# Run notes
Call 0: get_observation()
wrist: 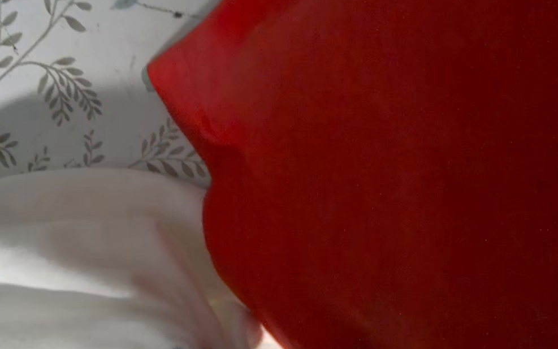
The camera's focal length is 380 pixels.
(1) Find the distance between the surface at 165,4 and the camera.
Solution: Approx. 0.140 m
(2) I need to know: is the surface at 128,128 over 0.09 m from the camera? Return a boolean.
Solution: True
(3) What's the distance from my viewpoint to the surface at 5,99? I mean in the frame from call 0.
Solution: Approx. 0.145 m
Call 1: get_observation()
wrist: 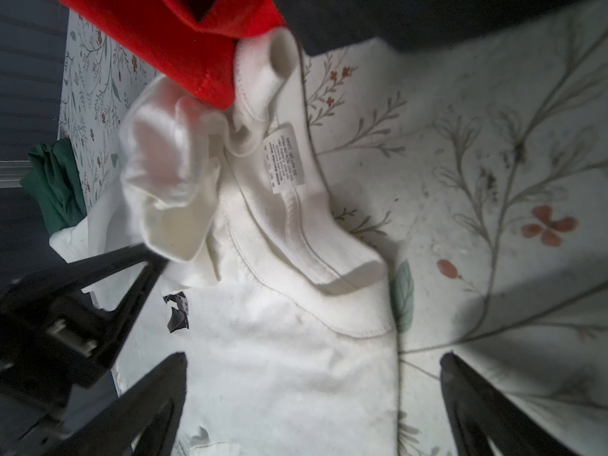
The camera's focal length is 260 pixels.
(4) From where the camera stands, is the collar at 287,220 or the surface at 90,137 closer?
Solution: The collar at 287,220
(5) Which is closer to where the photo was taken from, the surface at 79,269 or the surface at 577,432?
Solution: The surface at 577,432
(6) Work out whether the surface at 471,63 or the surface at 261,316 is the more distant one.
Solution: The surface at 261,316
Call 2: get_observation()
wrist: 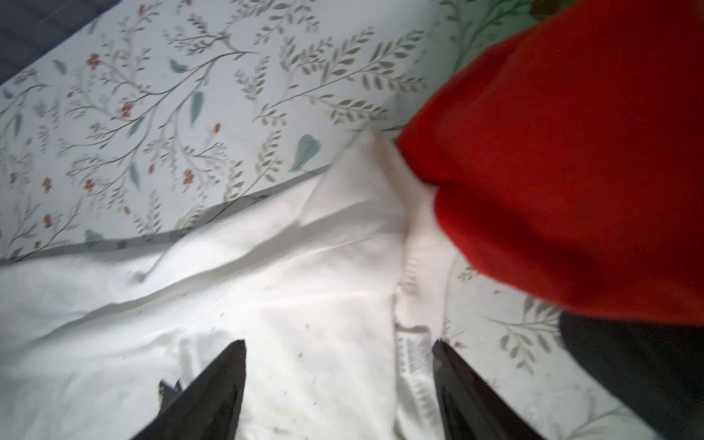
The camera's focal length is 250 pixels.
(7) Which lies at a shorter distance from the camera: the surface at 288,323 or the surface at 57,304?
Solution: The surface at 288,323
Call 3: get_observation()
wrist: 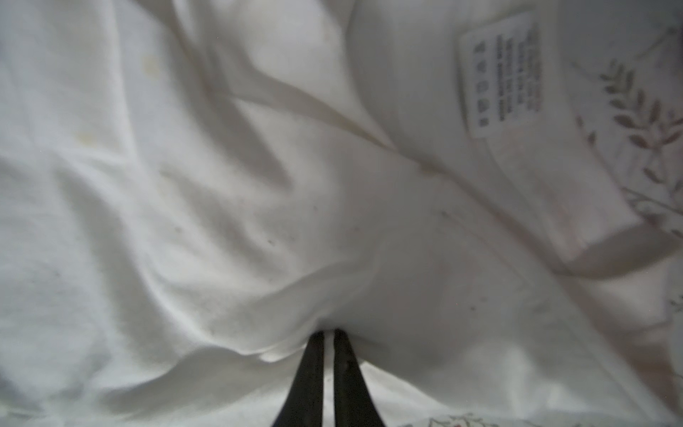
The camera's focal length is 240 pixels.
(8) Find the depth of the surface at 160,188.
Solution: Approx. 0.066 m
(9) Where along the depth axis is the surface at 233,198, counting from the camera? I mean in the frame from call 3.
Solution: Approx. 0.067 m
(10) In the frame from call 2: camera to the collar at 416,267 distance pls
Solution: Approx. 0.168 m
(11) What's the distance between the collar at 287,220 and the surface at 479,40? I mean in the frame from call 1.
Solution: Approx. 0.106 m
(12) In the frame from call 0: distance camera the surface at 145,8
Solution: Approx. 0.140 m
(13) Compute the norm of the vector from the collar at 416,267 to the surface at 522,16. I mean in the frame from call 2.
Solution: Approx. 0.161 m
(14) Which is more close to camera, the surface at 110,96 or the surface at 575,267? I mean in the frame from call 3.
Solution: The surface at 110,96
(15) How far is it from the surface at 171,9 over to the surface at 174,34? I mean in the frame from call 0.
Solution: Approx. 0.009 m
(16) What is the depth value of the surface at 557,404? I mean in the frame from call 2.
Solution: Approx. 0.144 m
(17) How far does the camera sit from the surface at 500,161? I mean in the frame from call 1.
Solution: Approx. 0.081 m
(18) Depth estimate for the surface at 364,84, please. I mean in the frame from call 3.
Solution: Approx. 0.073 m
